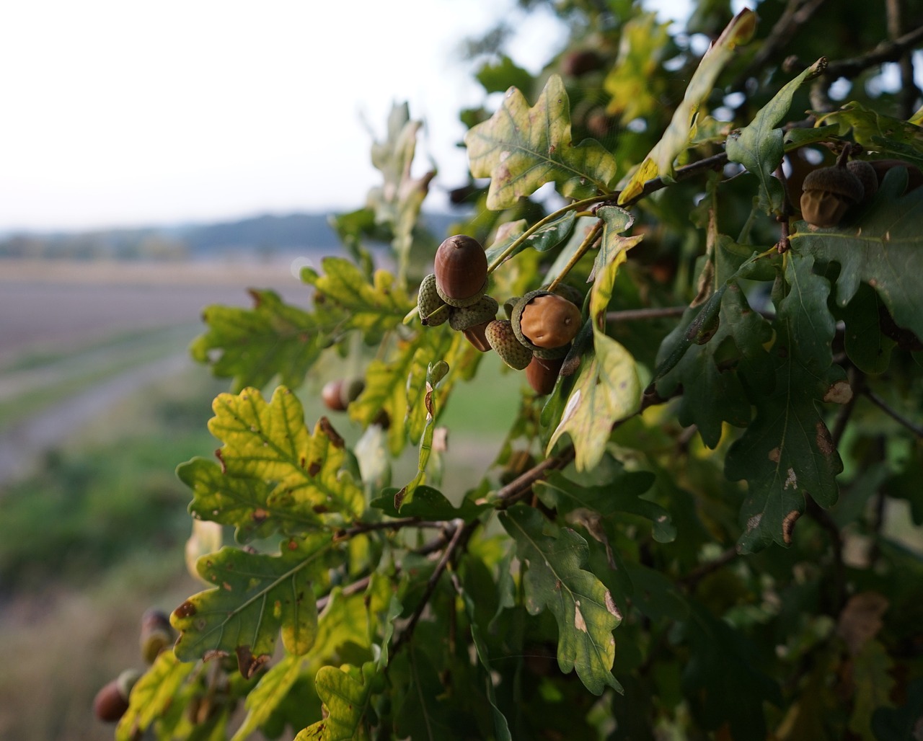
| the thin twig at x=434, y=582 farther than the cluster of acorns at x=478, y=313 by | 47 mm |
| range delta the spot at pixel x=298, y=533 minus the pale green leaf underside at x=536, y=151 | 47 mm |
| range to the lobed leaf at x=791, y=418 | 270 mm |
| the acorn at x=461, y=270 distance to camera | 258 mm |
